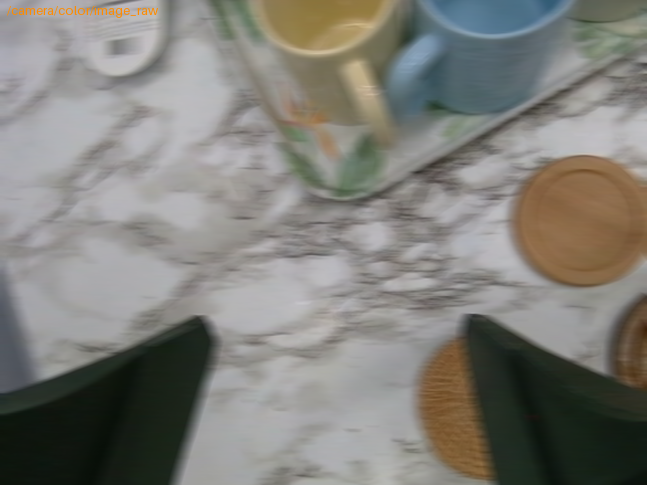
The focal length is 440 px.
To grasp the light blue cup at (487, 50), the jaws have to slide right.
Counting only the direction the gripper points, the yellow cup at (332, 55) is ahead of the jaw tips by 6.1 inches.
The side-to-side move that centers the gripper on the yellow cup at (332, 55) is 0.2 inches to the left.
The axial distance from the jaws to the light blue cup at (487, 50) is 6.3 inches.
